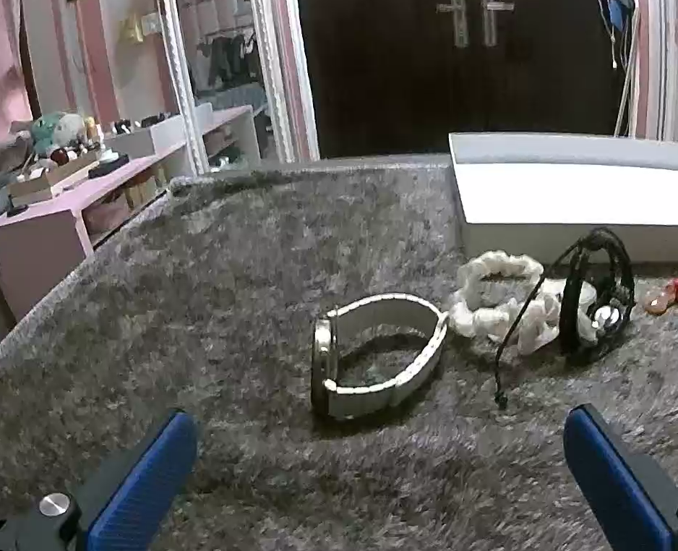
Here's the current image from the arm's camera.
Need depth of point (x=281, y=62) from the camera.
About 152.5 cm.
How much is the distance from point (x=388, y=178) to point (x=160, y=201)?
About 27.6 cm.
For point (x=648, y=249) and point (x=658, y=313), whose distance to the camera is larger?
Point (x=648, y=249).
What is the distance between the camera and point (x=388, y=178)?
About 47.1 cm.
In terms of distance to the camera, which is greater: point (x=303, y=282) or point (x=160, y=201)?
Point (x=160, y=201).
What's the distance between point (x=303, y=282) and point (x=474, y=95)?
About 174.0 cm.
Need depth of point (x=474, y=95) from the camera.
About 174.8 cm.
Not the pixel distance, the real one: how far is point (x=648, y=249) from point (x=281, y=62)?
About 154.3 cm.
